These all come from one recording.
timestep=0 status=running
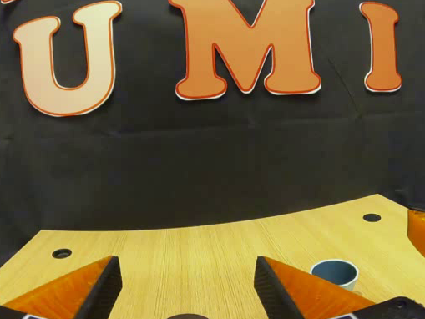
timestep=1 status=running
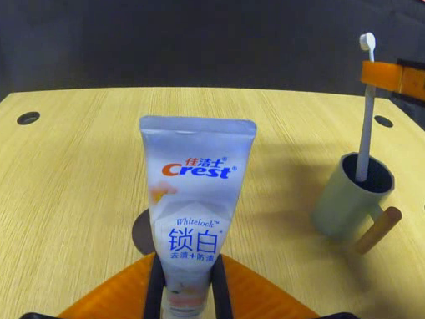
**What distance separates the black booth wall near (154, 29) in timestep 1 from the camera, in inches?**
20.3 in

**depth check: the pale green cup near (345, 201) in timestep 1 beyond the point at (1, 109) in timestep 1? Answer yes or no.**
no

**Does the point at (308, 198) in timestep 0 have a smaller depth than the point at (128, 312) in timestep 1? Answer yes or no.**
no

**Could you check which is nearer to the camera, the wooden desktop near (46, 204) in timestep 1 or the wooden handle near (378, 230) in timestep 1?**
the wooden handle

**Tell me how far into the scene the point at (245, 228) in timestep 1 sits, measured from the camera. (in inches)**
13.7 in

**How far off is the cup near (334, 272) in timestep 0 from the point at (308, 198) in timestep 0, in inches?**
15.4 in

